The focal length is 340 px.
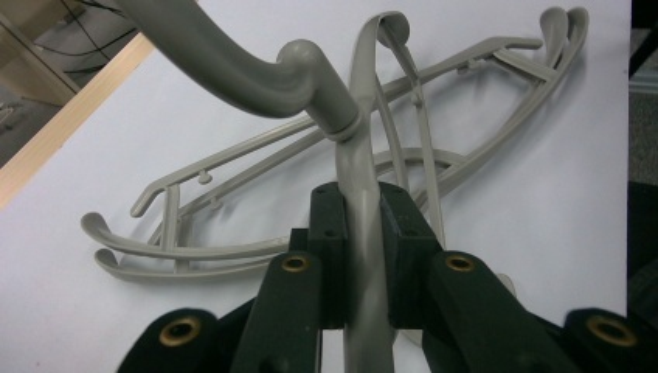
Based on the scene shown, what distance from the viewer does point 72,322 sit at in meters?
0.243

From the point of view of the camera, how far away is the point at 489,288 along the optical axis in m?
0.063

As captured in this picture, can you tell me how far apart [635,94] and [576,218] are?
108.7cm

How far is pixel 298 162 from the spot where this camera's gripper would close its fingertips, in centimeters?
17.4

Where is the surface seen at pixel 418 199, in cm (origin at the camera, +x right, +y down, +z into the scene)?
(6.1, 0.9, 22.6)

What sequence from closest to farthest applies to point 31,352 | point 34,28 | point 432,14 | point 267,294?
point 267,294 → point 31,352 → point 432,14 → point 34,28

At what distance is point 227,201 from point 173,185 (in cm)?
4.4

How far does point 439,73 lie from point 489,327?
260mm

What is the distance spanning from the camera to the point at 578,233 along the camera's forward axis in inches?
8.16

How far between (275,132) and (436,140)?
12.6 centimetres

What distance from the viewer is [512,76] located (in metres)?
0.281

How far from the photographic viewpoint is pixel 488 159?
235 millimetres

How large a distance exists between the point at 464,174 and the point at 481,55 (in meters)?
0.109

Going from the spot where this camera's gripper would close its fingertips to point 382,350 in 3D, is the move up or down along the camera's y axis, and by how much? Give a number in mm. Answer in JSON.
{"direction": "down", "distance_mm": 32}

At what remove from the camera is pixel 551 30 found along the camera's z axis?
0.904 feet

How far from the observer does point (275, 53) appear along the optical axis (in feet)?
1.209

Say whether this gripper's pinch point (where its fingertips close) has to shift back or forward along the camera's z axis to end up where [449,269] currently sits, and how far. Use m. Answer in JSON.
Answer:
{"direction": "back", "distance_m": 0.044}

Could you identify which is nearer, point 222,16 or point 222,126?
point 222,126

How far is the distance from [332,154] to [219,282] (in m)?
0.130

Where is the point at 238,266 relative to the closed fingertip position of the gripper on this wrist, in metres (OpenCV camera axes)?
(-0.072, 0.048, 0.116)

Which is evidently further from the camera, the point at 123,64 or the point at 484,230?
the point at 123,64

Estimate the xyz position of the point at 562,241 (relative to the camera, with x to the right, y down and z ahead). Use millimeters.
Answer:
(146, 35, 207)

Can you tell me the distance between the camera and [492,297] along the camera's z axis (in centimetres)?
6.0

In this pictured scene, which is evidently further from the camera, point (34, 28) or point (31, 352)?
point (34, 28)

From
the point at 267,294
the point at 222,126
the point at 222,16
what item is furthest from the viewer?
the point at 222,16

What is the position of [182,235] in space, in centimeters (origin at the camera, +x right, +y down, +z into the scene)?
(-11.1, 3.8, 25.5)

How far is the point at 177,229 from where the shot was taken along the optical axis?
0.254m
